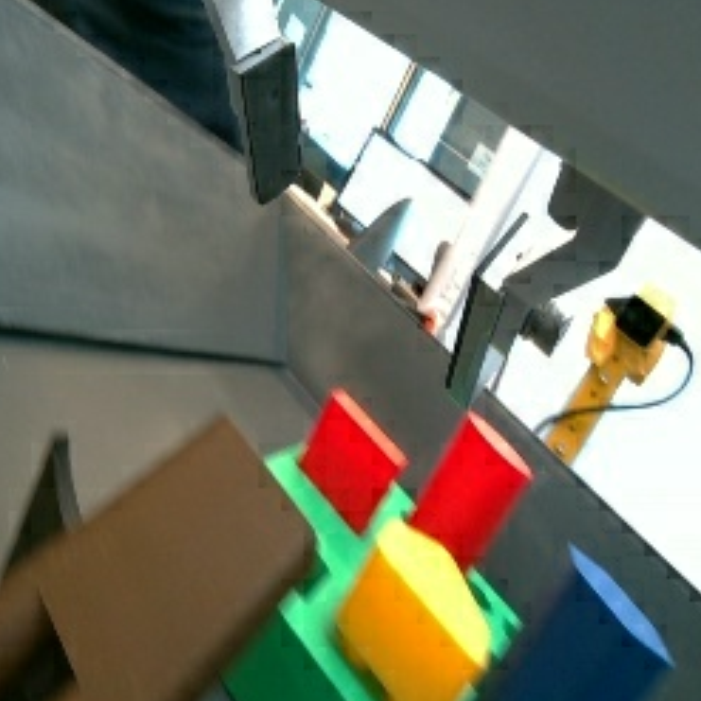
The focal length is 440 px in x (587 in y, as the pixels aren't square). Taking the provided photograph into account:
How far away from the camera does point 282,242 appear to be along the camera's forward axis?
653mm

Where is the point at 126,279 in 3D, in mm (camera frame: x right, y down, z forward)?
(-206, -49, 400)

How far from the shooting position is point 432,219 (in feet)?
7.811

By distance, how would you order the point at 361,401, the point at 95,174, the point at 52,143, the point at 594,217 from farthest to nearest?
the point at 361,401, the point at 95,174, the point at 52,143, the point at 594,217

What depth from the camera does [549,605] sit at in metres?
0.206

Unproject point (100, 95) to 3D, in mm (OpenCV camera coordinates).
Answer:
(-233, -179, 405)

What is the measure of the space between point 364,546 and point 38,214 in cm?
31.4

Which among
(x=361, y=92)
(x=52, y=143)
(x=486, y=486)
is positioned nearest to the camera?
(x=486, y=486)

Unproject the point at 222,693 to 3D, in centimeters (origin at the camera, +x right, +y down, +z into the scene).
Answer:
(-6.7, 13.6, 23.0)

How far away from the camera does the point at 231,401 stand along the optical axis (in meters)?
0.457

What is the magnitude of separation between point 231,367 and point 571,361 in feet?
4.301

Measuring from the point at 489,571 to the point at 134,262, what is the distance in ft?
1.461

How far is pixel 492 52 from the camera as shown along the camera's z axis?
66 millimetres

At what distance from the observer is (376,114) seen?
310.2 centimetres

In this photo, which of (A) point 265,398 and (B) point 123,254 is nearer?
(B) point 123,254

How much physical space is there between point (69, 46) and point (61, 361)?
0.216 m

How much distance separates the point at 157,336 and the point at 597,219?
1.346 feet

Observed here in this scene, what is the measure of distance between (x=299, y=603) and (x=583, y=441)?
432 millimetres

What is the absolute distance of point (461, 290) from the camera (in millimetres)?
602

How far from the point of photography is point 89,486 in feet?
0.880

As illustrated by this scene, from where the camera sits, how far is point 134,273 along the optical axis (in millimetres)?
409

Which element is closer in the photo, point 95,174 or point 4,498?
point 4,498
